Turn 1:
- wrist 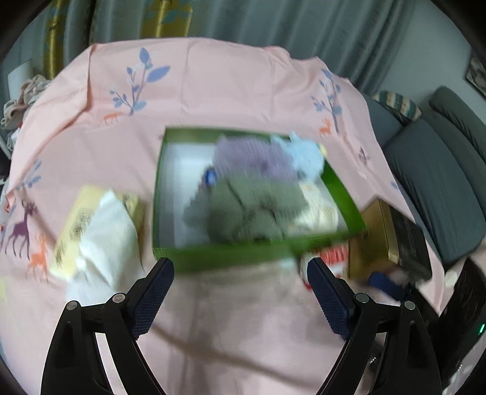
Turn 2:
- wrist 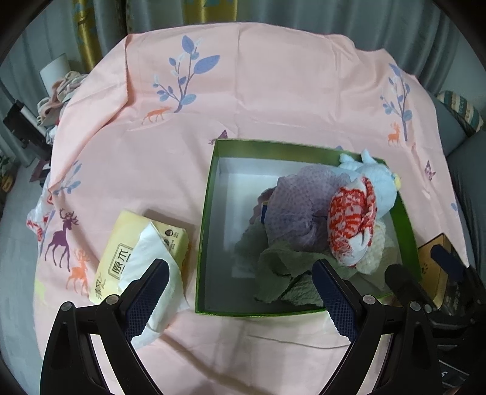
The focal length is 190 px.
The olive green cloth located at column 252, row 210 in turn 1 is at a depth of 168 millimeters.
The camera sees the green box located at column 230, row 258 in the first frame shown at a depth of 181 millimeters.
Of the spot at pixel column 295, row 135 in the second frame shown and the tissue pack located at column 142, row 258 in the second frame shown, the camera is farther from the spot at pixel column 295, row 135 in the second frame shown.
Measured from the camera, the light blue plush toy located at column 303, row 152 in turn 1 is 256 millimeters away.
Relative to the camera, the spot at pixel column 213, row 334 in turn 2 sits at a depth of 176 millimeters.
